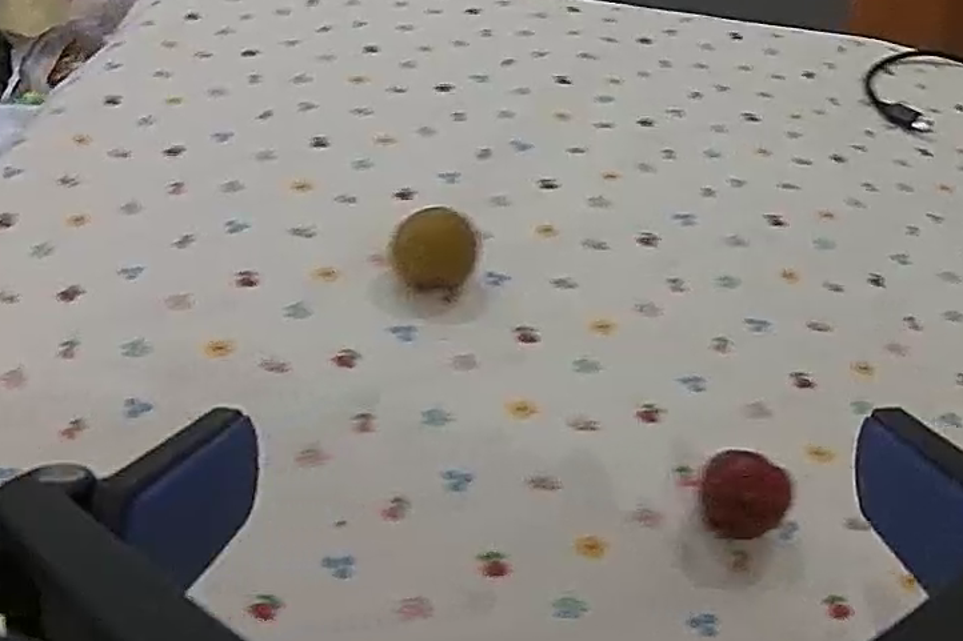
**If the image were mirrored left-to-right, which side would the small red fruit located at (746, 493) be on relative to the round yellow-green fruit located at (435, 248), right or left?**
left

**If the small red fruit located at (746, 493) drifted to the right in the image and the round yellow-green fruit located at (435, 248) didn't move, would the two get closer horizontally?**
no

